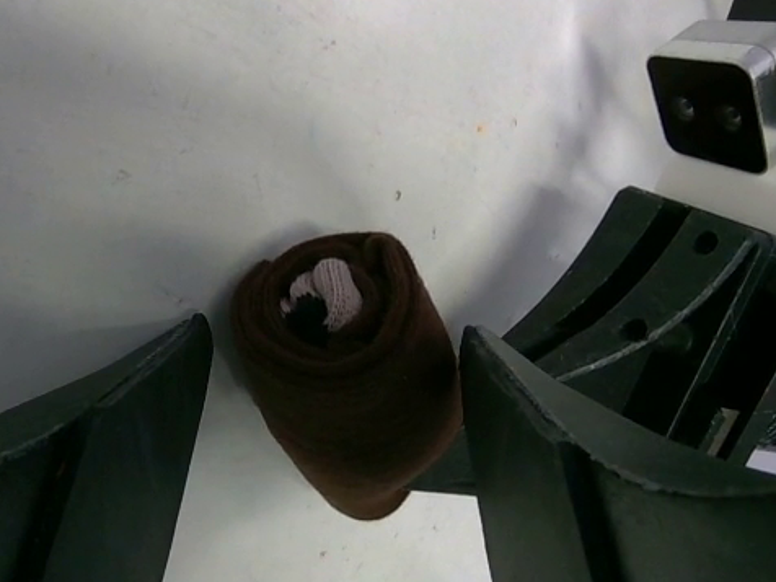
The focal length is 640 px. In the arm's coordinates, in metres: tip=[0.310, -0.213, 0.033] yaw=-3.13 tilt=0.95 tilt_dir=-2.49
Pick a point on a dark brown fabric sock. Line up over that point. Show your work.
Dark brown fabric sock: pixel (361, 406)
Where the gripper would land: (330, 335)
Gap right in the image: about -0.001 m
Gap up in the image: about -0.014 m
Image right, in the arm's axes = (cos(yaw), sin(yaw)) = (cos(-3.13), sin(-3.13)) = (-1.000, -0.012)
Image up, in the arm's axes = (-sin(yaw), cos(yaw)) = (0.012, -1.000)
Move = gap right * image right + gap up * image up = -0.001 * (-1.000, -0.012) + (-0.014) * (0.012, -1.000) = (0.001, 0.014) m
New position = tip + move = (0.310, -0.213) + (0.001, 0.014) = (0.311, -0.199) m
Distance to move = sqrt(0.001^2 + 0.014^2) = 0.014 m
Lined up to begin with (within 0.02 m)? 0.014 < 0.02, so yes
